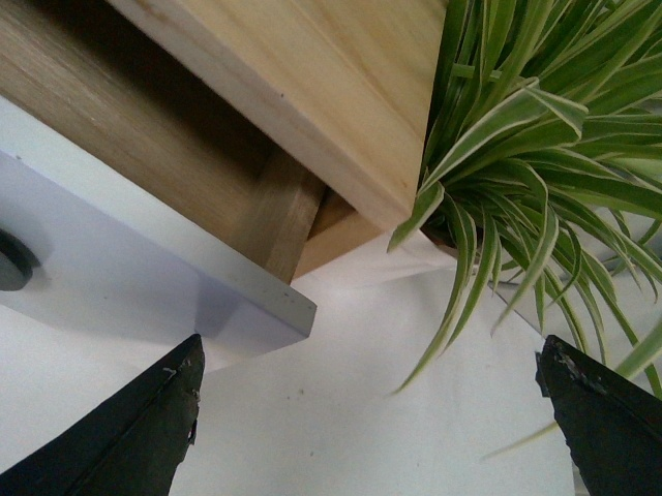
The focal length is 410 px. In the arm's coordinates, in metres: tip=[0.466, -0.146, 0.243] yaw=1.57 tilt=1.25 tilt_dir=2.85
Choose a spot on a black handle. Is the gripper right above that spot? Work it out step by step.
Black handle: pixel (13, 258)
Where the gripper would land: (105, 447)
Error right in the picture ≈ -0.072 m
Error up in the picture ≈ 0.014 m
Picture right, in the arm's axes = (cos(yaw), sin(yaw)) = (cos(1.57), sin(1.57)) = (0.001, 1.000)
Picture up, in the arm's axes = (-sin(yaw), cos(yaw)) = (-1.000, 0.001)
Move = error right · picture right + error up · picture up = -0.072 · (0.001, 1.000) + 0.014 · (-1.000, 0.001) = (-0.014, -0.072) m
New position = tip + move = (0.466, -0.146) + (-0.014, -0.072) = (0.452, -0.218) m
Distance to move = √((-0.014)² + (-0.072)²) = 0.073 m
Lined up (within 0.02 m)? 0.073 ≥ 0.02, so no
